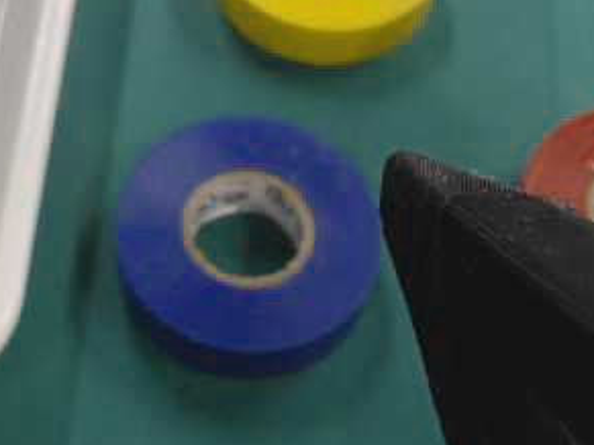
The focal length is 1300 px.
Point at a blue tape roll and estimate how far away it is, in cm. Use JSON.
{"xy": [229, 325], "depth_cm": 34.6}
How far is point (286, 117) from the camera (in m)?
0.404
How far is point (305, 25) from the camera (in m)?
0.401
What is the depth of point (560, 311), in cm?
10.5
